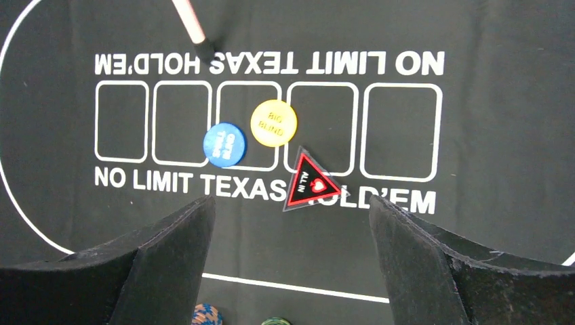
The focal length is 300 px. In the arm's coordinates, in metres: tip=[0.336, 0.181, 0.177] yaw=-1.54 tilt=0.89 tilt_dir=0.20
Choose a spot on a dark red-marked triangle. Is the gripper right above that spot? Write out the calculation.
Dark red-marked triangle: pixel (314, 186)
Where the gripper would land: (323, 201)
Gap right in the picture ≈ -0.009 m
Gap up in the picture ≈ 0.015 m
Picture right, in the arm's axes = (cos(yaw), sin(yaw)) = (cos(-1.54), sin(-1.54)) = (0.031, -1.000)
Picture up, in the arm's axes = (-sin(yaw), cos(yaw)) = (1.000, 0.031)
Move = gap right × picture right + gap up × picture up = -0.009 × (0.031, -1.000) + 0.015 × (1.000, 0.031) = (0.015, 0.009) m
Target = tip + move = (0.336, 0.181) + (0.015, 0.009) = (0.351, 0.190) m
Length of the move = √(0.015² + 0.009²) = 0.017 m
Lined up (within 0.02 m)? 0.017 < 0.02, so yes
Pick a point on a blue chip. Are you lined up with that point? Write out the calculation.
Blue chip: pixel (224, 139)
Where the gripper would land: (323, 201)
Gap right in the picture ≈ -0.106 m
Gap up in the picture ≈ 0.067 m
Picture right, in the arm's axes = (cos(yaw), sin(yaw)) = (cos(-1.54), sin(-1.54)) = (0.031, -1.000)
Picture up, in the arm's axes = (-sin(yaw), cos(yaw)) = (1.000, 0.031)
Move = gap right × picture right + gap up × picture up = -0.106 × (0.031, -1.000) + 0.067 × (1.000, 0.031) = (0.064, 0.108) m
Target = tip + move = (0.336, 0.181) + (0.064, 0.108) = (0.400, 0.289) m
Length of the move = √(0.064² + 0.108²) = 0.126 m
Lined up (within 0.02 m)? 0.126 ≥ 0.02, so no
